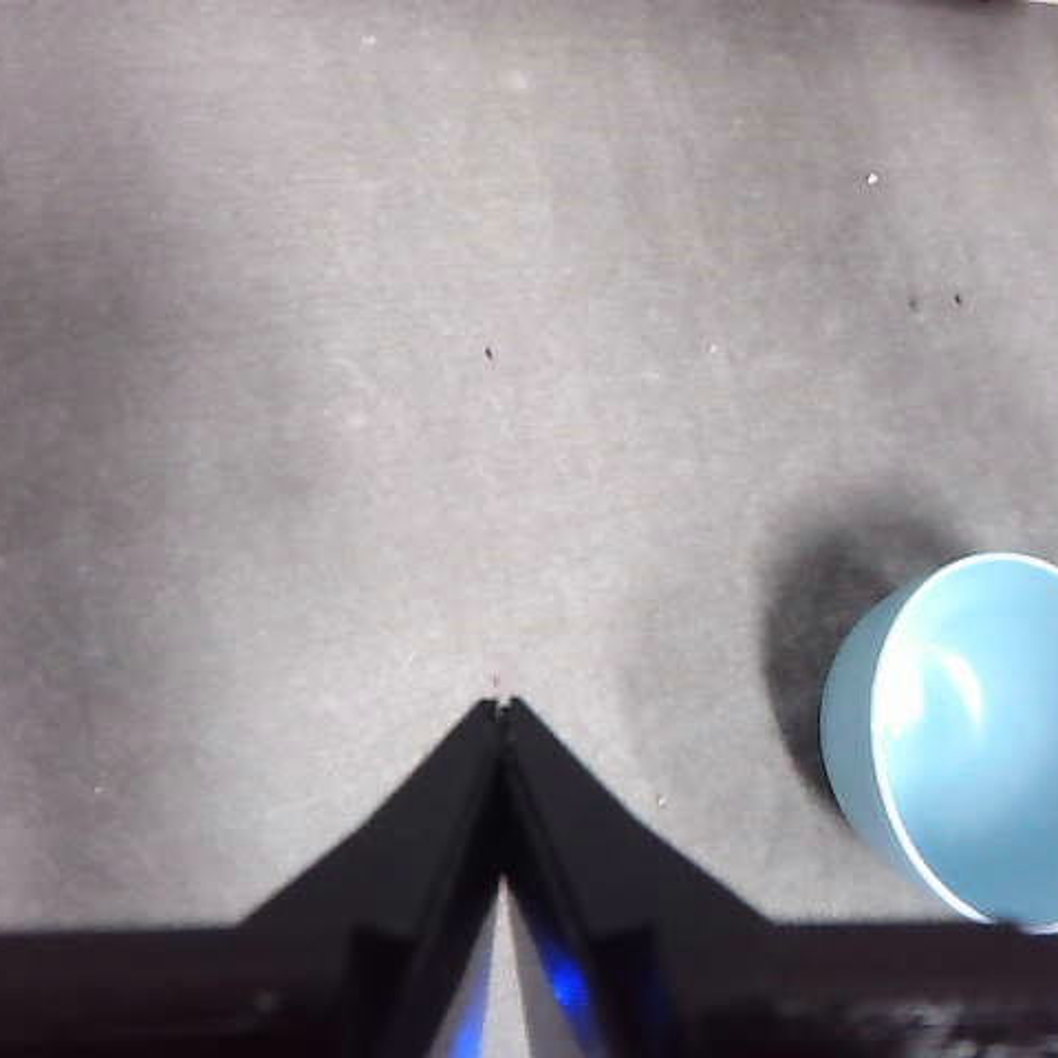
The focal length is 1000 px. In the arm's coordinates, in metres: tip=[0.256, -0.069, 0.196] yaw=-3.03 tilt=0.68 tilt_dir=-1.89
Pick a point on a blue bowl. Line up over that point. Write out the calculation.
Blue bowl: at (990, 739)
Where the gripper would land: (299, 781)
Gap right in the image ≈ 0.247 m
Gap up in the image ≈ 0.016 m
Image right, in the arm's axes = (cos(yaw), sin(yaw)) = (cos(-3.03), sin(-3.03)) = (-0.994, -0.111)
Image up, in the arm's axes = (-sin(yaw), cos(yaw)) = (0.111, -0.994)
Move = gap right × image right + gap up × image up = 0.247 × (-0.994, -0.111) + 0.016 × (0.111, -0.994) = (-0.244, -0.043) m
New position = tip + move = (0.256, -0.069) + (-0.244, -0.043) = (0.012, -0.112) m
Length of the move = √((-0.244)² + (-0.043)²) = 0.248 m
Lined up before the move (within 0.02 m)? 0.248 ≥ 0.02, so no
